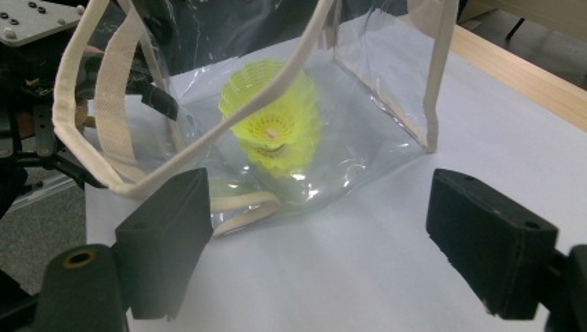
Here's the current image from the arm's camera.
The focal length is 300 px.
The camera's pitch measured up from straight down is 39°.
